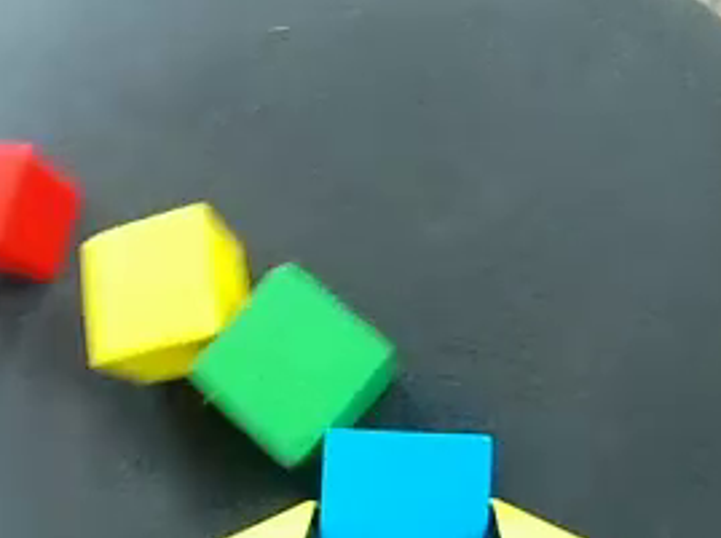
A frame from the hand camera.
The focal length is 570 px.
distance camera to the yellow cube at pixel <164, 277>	11.3 cm.
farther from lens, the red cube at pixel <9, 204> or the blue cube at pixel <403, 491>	The red cube.
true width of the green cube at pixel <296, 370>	3.1 cm.
